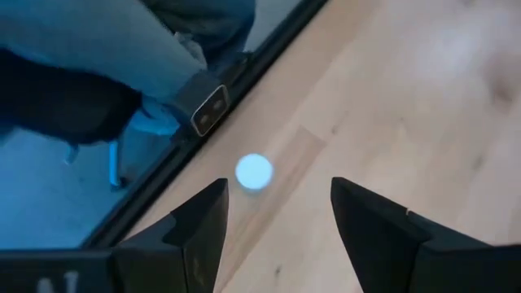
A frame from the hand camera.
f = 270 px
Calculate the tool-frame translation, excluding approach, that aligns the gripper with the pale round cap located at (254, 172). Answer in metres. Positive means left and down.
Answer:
[+0.015, +0.035]
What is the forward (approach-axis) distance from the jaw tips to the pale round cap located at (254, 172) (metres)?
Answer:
0.086
